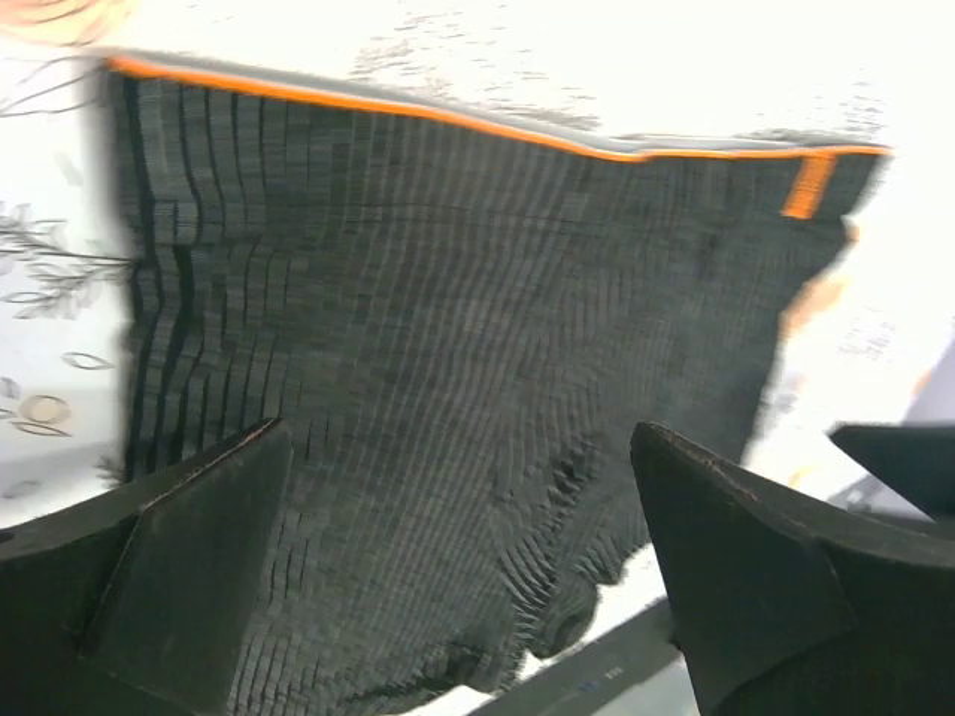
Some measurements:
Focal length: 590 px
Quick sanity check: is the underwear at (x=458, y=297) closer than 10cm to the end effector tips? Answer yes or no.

yes

